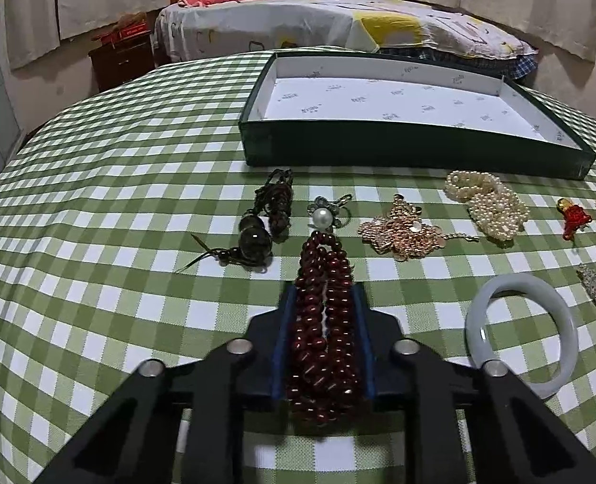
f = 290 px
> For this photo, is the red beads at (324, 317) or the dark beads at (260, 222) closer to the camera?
the red beads
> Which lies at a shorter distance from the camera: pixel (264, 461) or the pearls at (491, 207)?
Pixel (264, 461) is closer.
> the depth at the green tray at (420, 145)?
Looks like 182 mm.
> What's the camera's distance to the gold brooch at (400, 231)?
That's 155 mm.
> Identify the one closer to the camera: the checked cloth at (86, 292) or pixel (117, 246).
Closer: the checked cloth at (86, 292)
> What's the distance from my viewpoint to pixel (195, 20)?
It's roughly 1088 mm from the lens.
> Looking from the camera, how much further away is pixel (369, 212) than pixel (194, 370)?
94 mm, approximately.
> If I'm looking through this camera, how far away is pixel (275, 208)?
Roughly 162 mm.
